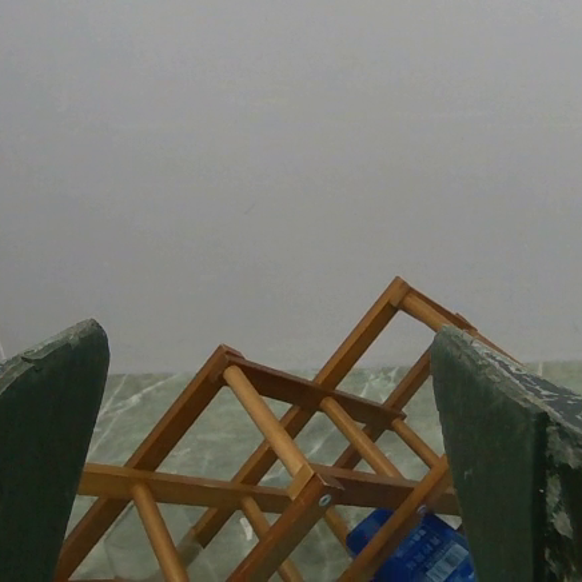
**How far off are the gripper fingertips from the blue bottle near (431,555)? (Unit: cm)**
Estimated at 30.1 centimeters.

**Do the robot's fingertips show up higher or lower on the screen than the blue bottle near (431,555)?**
In the image, the robot's fingertips appear higher than the blue bottle near (431,555).

